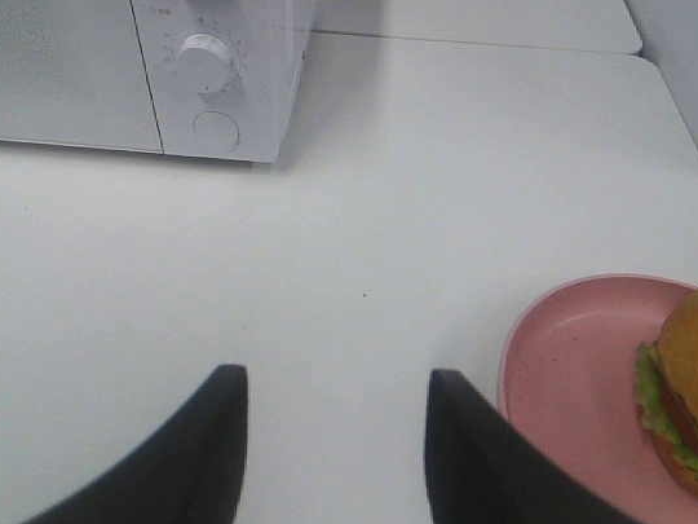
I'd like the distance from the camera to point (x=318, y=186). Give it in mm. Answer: 519 mm
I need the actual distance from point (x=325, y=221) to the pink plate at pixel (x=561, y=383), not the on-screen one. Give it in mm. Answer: 206 mm
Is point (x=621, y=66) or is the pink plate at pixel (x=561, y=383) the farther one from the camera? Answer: Point (x=621, y=66)
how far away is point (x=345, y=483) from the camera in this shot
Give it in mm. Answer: 359 mm
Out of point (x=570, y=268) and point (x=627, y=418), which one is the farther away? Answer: Point (x=570, y=268)
